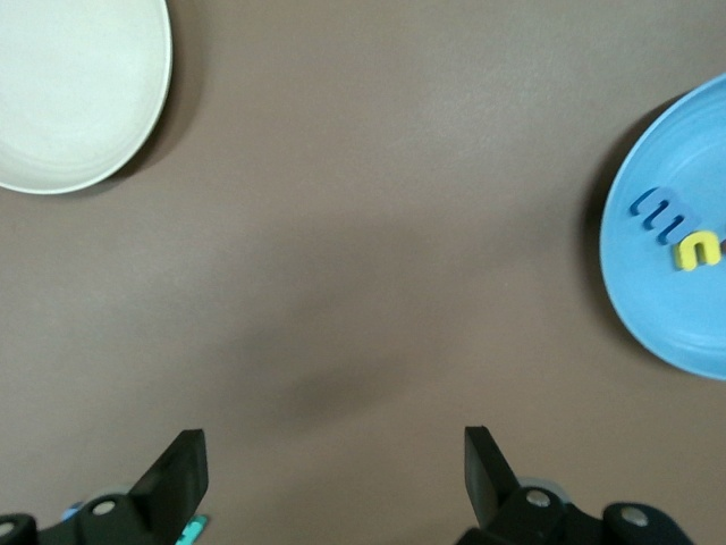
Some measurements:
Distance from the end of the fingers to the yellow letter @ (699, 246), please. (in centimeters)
~27.0 centimeters
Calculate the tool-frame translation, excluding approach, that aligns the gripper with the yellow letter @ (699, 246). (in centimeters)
23.0 centimeters right, then 6.3 centimeters up
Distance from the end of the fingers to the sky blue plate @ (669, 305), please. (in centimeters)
~25.7 centimeters
